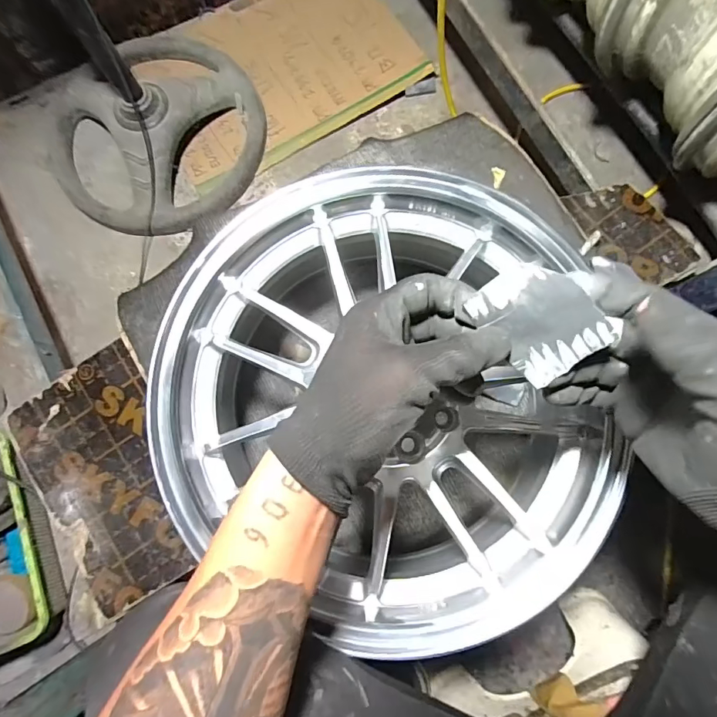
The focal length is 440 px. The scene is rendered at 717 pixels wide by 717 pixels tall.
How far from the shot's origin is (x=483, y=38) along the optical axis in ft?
2.357

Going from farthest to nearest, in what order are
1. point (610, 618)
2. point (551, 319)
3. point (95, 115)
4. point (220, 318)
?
point (95, 115) > point (610, 618) > point (220, 318) > point (551, 319)

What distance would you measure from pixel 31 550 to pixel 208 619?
2.056 feet

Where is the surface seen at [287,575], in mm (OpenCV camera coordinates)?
(-36, 111, 225)

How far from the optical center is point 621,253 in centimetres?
60.0

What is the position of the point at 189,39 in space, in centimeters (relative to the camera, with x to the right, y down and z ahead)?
(-34.6, -65.1, 90.2)

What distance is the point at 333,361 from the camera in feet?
0.791

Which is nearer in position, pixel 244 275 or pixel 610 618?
pixel 244 275

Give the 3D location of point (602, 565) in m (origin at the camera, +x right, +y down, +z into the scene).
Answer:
(0.390, 0.331, 0.706)

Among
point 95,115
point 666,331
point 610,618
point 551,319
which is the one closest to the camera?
point 666,331

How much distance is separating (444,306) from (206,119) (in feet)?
2.724

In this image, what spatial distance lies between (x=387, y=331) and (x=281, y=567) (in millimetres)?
135

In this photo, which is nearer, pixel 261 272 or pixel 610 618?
pixel 261 272

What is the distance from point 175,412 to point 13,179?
0.817 meters

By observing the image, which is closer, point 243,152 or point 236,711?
point 236,711

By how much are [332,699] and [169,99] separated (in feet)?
3.051

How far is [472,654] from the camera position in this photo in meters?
0.682

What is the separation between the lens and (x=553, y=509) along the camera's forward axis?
1.293ft

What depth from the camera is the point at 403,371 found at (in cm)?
22.3

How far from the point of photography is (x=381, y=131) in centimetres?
86.9

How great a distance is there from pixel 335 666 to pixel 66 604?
0.589 m

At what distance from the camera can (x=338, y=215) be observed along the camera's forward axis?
0.431 m

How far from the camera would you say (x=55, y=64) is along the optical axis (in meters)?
0.896
